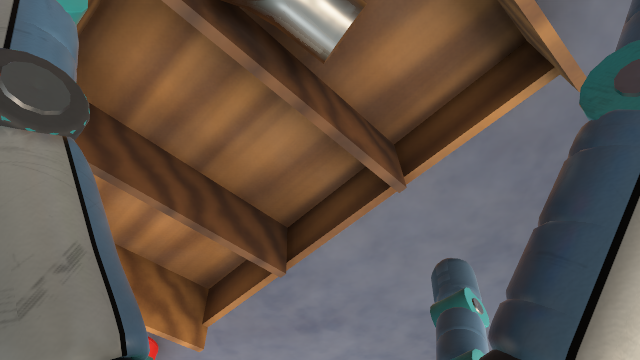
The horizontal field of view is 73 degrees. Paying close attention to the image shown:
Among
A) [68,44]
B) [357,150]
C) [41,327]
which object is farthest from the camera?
[357,150]

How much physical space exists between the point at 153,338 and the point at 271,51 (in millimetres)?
349

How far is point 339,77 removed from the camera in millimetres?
264

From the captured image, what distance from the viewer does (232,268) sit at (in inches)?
14.71

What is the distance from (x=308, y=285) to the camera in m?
0.399

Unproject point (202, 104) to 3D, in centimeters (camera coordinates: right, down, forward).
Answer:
(-7.4, -4.8, 27.2)

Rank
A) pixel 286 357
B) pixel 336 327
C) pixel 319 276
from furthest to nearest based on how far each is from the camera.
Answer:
1. pixel 286 357
2. pixel 336 327
3. pixel 319 276

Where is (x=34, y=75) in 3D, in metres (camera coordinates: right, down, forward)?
(-0.039, -0.014, 0.059)

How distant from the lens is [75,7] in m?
0.076

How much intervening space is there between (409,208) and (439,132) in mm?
91

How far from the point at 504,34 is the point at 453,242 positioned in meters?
0.182

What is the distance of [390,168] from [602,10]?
15.1 cm

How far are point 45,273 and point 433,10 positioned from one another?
23.9cm

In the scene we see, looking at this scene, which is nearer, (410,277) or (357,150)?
(357,150)

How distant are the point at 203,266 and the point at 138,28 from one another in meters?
0.205

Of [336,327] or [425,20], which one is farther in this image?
[336,327]

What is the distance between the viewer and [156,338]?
17.55 inches

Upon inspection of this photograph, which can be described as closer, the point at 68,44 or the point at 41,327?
the point at 41,327

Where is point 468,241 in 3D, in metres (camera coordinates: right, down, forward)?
(0.127, 0.053, 0.369)

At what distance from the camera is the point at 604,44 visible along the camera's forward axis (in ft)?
0.856

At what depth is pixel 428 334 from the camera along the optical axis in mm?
461

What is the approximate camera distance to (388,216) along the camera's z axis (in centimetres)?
34.7

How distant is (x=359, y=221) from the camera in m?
0.349
